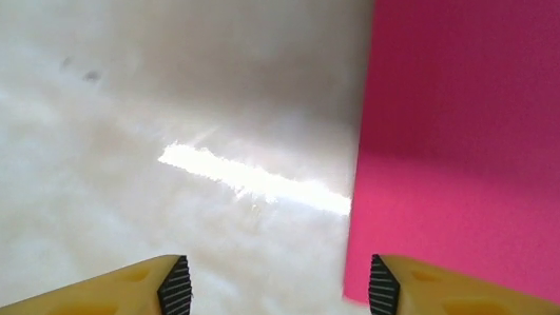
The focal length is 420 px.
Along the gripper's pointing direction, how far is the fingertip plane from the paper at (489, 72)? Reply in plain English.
Approximately 4.5 cm.
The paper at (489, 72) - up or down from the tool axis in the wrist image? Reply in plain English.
Camera frame says up.
